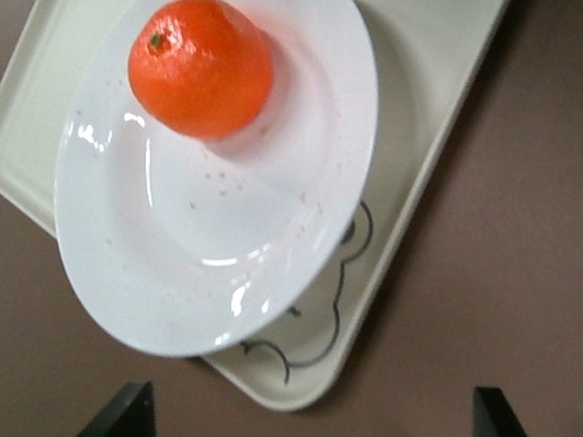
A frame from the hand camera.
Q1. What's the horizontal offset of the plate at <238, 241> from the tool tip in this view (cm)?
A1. left 4.9

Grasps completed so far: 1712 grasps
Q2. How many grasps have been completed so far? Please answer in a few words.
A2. 1712 grasps

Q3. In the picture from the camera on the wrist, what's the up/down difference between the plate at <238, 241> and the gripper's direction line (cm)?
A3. up 2.3

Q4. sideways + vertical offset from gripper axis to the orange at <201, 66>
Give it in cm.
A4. left 6.1, up 11.2

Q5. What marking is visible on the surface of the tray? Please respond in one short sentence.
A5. The tray bears a dark, curving line drawing.

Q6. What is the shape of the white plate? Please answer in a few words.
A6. Round

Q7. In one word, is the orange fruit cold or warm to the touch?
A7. Its temperature cannot be determined from the photo.

